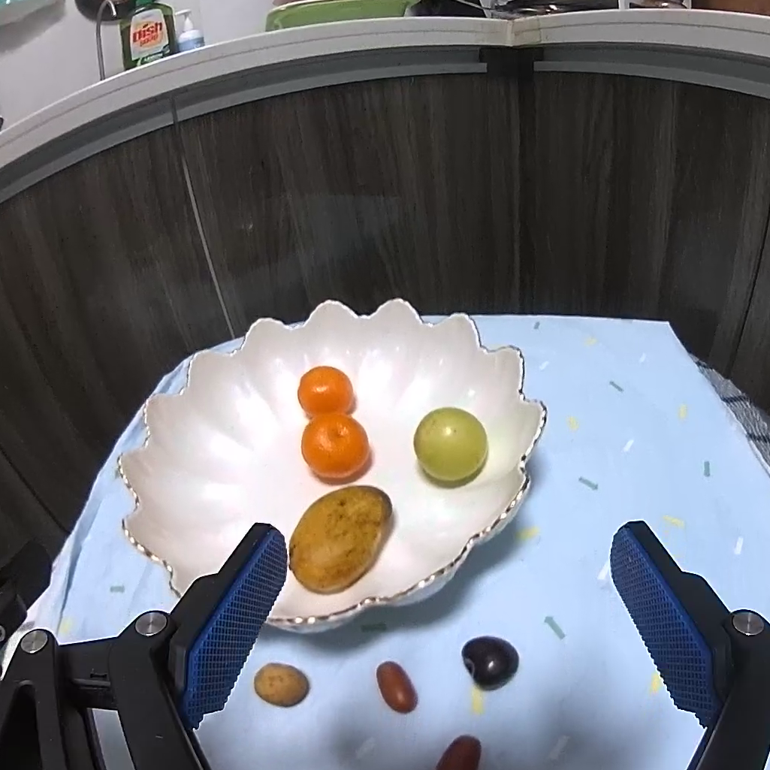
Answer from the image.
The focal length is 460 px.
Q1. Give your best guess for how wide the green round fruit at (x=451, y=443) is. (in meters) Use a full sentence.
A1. The green round fruit at (x=451, y=443) measures 0.048 m across.

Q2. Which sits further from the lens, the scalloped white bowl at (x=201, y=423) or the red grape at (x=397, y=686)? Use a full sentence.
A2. Ranking the red grape at (x=397, y=686) and the scalloped white bowl at (x=201, y=423) by depth, the farther comes out as the scalloped white bowl.

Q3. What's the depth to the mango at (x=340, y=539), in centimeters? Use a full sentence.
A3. The estimated depth of the mango at (x=340, y=539) from the camera is 24.2 cm.

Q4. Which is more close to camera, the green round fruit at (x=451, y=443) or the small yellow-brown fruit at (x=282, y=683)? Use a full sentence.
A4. Of the green round fruit at (x=451, y=443) and the small yellow-brown fruit at (x=282, y=683), the lower depth value goes to the small yellow-brown fruit.

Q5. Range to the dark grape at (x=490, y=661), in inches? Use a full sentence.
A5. The camera is separated from the dark grape at (x=490, y=661) by 7.9 in.

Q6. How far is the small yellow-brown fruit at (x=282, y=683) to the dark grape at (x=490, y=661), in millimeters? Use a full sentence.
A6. A string stretched from the small yellow-brown fruit at (x=282, y=683) to the dark grape at (x=490, y=661) would measure 107 mm.

